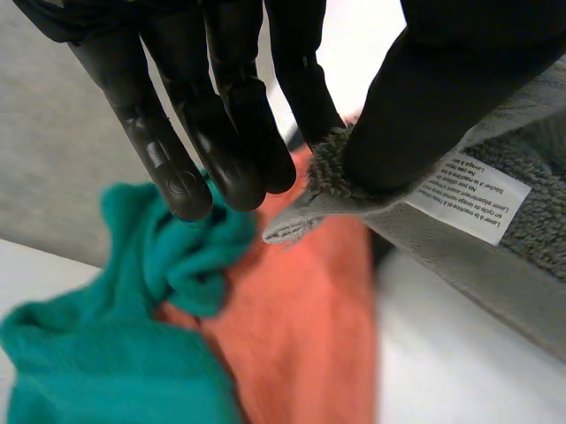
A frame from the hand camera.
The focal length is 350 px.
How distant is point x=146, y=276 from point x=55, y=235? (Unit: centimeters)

About 40.2 cm

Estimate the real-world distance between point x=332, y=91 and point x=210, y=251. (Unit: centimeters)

About 24.4 cm

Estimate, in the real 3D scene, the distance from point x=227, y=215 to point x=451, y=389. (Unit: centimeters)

About 20.5 cm

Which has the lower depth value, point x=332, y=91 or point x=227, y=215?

Point x=227, y=215

